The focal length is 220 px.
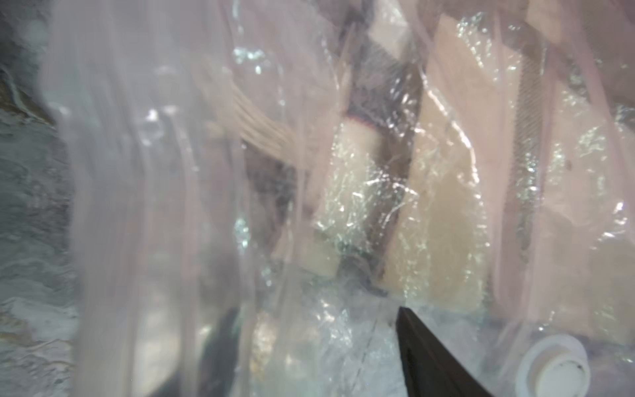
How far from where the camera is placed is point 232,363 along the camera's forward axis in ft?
0.422

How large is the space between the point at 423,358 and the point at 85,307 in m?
0.158

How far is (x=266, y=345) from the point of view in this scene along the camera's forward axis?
78 millimetres

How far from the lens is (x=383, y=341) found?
0.074 metres

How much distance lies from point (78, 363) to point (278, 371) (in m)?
0.103

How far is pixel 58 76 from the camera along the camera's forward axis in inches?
4.52

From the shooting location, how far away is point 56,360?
0.109m

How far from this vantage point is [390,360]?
2.62 inches

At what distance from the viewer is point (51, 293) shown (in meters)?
0.110

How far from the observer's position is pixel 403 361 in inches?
3.37

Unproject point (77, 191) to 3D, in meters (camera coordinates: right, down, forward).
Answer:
(-0.124, -0.002, 0.115)

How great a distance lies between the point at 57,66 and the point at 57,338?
0.128 meters

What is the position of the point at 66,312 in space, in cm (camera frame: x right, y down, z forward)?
(-12.5, 5.4, 11.1)
